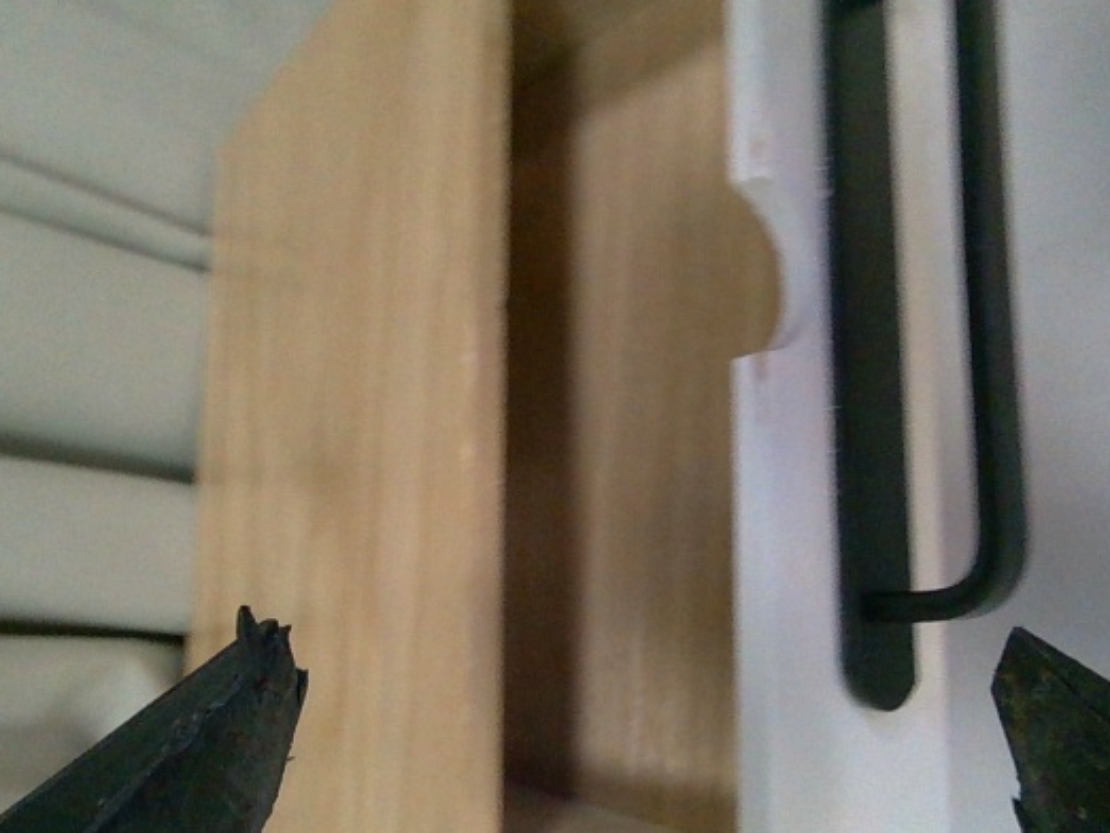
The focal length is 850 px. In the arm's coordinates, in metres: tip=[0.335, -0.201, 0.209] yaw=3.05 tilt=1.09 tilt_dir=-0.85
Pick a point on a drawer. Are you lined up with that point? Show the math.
Drawer: at (496, 273)
Going straight down, the gripper lands at: (909, 647)
Offset right in the image ≈ -0.132 m
Offset up in the image ≈ 0.105 m
Image right, in the arm's axes = (cos(yaw), sin(yaw)) = (cos(3.05), sin(3.05)) = (-0.996, 0.091)
Image up, in the arm's axes = (-sin(yaw), cos(yaw)) = (-0.091, -0.996)
Move = offset right × image right + offset up × image up = -0.132 × (-0.996, 0.091) + 0.105 × (-0.091, -0.996) = (0.122, -0.117) m
Goal = tip + move = (0.335, -0.201) + (0.122, -0.117) = (0.457, -0.318) m
Distance to move = √(0.122² + (-0.117)²) = 0.169 m
Lined up (within 0.02 m)? 0.169 ≥ 0.02, so no
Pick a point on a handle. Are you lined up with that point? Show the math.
Handle: at (879, 683)
Going straight down, the gripper lands at: (909, 647)
Offset right in the image ≈ -0.038 m
Offset up in the image ≈ -0.011 m
Image right, in the arm's axes = (cos(yaw), sin(yaw)) = (cos(3.05), sin(3.05)) = (-0.996, 0.091)
Image up, in the arm's axes = (-sin(yaw), cos(yaw)) = (-0.091, -0.996)
Move = offset right × image right + offset up × image up = -0.038 × (-0.996, 0.091) + (-0.011) × (-0.091, -0.996) = (0.039, 0.007) m
Goal = tip + move = (0.335, -0.201) + (0.039, 0.007) = (0.374, -0.194) m
Distance to move = √(0.039² + 0.007²) = 0.040 m
Lined up (within 0.02 m)? 0.040 ≥ 0.02, so no
